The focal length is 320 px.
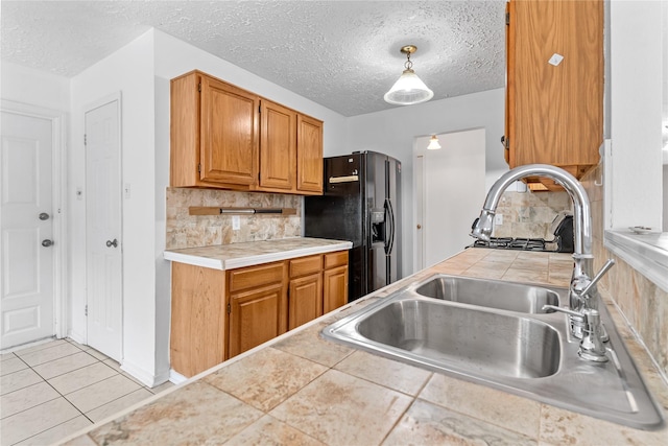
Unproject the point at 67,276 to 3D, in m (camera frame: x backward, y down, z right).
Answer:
(-3.08, 0.51, -2.53)

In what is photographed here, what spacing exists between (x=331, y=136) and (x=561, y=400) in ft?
13.0

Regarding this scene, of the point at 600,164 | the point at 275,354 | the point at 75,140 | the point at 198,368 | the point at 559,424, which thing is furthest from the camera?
the point at 75,140

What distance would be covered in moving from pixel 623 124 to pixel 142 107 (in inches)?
105

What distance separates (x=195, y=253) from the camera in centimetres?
222

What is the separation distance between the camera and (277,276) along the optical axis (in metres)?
2.32

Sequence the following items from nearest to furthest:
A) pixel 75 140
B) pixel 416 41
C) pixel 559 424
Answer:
1. pixel 559 424
2. pixel 416 41
3. pixel 75 140

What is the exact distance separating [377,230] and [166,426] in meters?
3.01

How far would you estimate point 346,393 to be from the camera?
54cm

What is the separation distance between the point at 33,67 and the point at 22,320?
2190 mm

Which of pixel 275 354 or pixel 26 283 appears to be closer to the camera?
pixel 275 354

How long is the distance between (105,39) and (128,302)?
194cm

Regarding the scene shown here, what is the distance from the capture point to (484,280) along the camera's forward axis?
55.9 inches

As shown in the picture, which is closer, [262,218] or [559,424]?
[559,424]

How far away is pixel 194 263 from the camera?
6.91 feet

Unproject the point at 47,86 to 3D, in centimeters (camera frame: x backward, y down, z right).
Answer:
(-292, -123, -257)

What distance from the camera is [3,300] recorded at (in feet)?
8.96

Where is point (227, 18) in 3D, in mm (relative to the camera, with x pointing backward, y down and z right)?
(-2193, -1383, -723)

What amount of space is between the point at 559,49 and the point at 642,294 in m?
0.96

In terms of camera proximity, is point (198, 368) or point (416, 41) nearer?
point (198, 368)

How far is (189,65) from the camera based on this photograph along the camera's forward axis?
8.30 feet

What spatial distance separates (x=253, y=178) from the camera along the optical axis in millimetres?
2625

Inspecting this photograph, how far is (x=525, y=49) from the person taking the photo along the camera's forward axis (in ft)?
4.20
